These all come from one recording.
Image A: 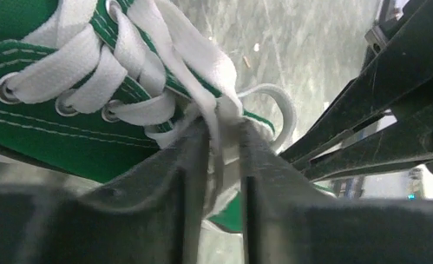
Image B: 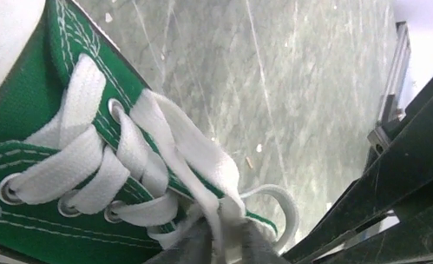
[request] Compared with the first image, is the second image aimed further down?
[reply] No
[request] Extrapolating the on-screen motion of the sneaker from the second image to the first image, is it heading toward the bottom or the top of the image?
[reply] The top
